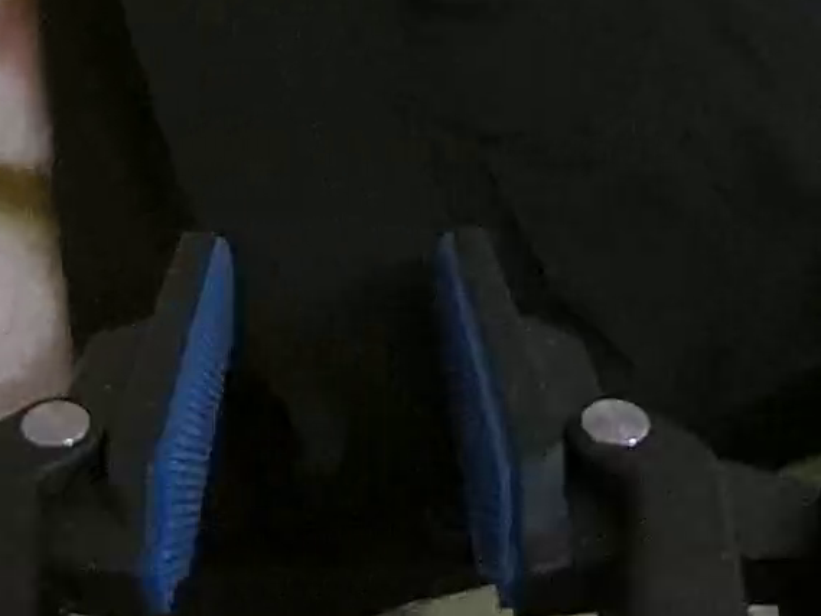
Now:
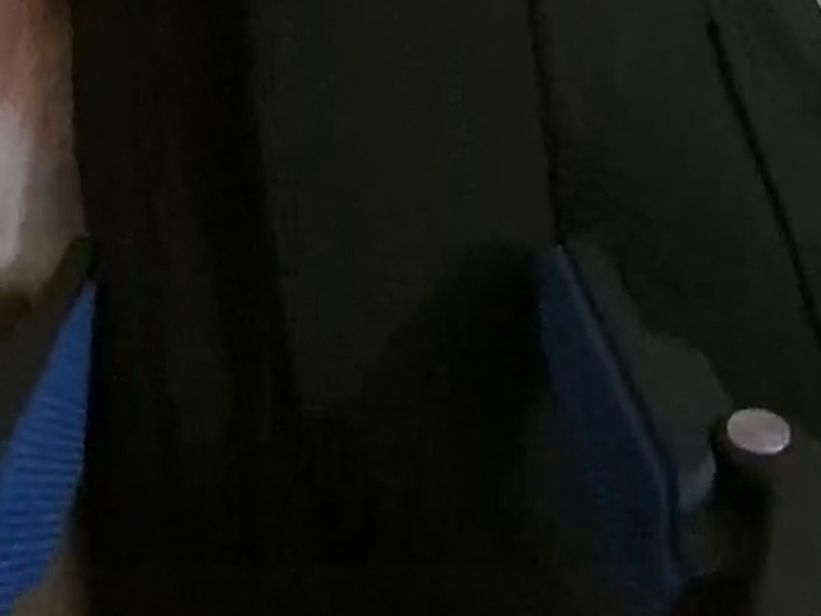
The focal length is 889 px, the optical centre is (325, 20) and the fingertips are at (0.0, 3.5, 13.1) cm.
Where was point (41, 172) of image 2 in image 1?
[31, 99]
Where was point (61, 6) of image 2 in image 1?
[32, 5]
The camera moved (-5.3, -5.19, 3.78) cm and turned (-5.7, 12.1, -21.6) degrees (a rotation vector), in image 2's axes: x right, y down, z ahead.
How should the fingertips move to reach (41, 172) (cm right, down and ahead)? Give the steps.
In image 1: (31, 99)
Lens distortion: small
With the camera's turn undone = (31, 99) rotated by (5.7, -12.1, 21.6) degrees = (-186, -147)
Disparity in y = -147 - 172 = -319 px
Pixels from centre = -147 - 20 = -167 px
Depth = (focal length × move down - pixels from centre × move ahead) / disparity = (889 × (-5.19) - (-167) × 3.78) / (-319) = (-4613.91 - (-631.26)) / (-319) = -3982.65 / (-319) = 12.5 cm
Right of the camera ≈ -4.2 cm
Down from the camera ≈ 2.2 cm
Offset = (right, down, depth) - fingertips = (-4.2, 2.2, 12.5) - (0.0, 3.5, 13.1) = (-4.2, -1.3, -0.6) cm
Is that point where the fingertips would close? maybe
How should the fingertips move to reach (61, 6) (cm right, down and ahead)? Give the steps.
In image 1: (32, 5)
Lens distortion: small
With the camera's turn undone = (32, 5) rotated by (5.7, -12.1, 21.6) degrees = (-149, -245)
Disparity in y = -245 - 6 = -251 px
Pixels from centre = -245 - 20 = -265 px
Depth = (focal length × move down - pixels from centre × move ahead) / disparity = (889 × (-5.19) - (-265) × 3.78) / (-251) = (-4613.91 - (-1001.7)) / (-251) = -3612.21 / (-251) = 14.4 cm
Right of the camera = (x - centre x) × depth / focal length = (61 - 325) × 14.4 / 889 = -4.3 cm
Down from the camera = (y - centre y) × depth / focal length = (6 - 20) × 14.4 / 889 = -0.2 cm
Offset = (right, down, depth) - fingertips = (-4.3, -0.2, 14.4) - (0.0, 3.5, 13.1) = (-4.3, -3.7, 1.3) cm
Is that point where the fingertips would close? no
